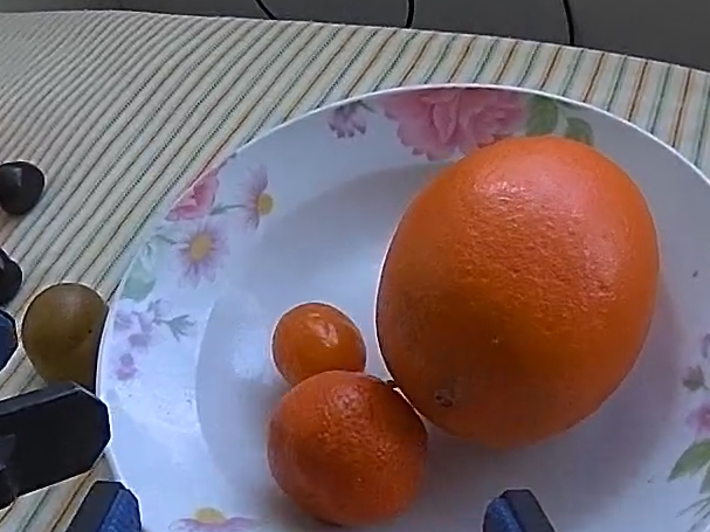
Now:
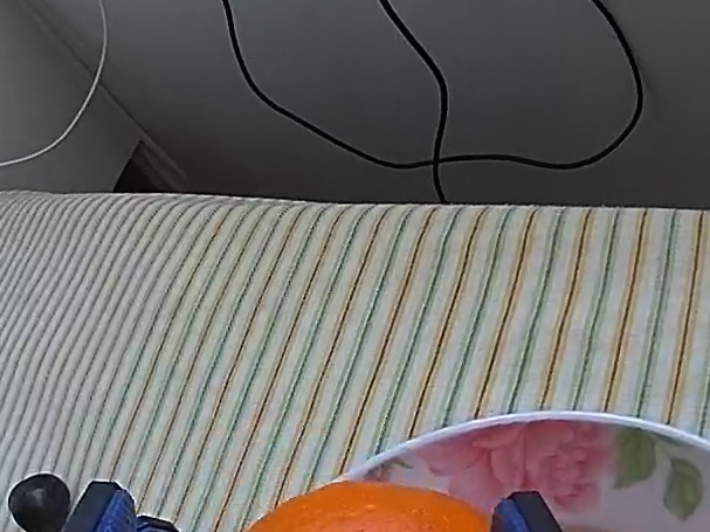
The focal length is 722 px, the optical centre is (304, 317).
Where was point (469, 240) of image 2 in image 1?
[424, 45]
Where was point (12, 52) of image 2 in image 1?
out of view
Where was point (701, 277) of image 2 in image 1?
[597, 81]
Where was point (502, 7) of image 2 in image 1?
out of view
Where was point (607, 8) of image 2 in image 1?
out of view
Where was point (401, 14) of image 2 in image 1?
out of view
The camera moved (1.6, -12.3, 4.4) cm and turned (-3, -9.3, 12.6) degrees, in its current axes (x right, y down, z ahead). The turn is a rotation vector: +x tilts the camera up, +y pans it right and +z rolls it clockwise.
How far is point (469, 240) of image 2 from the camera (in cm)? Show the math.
Match in image 1: (424, 45)
Lens distortion: too large to triangulate
Depth ≈ 23.6 cm
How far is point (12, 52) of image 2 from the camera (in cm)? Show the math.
Match in image 1: out of view, so can't triangulate
Depth ≈ 49.6 cm
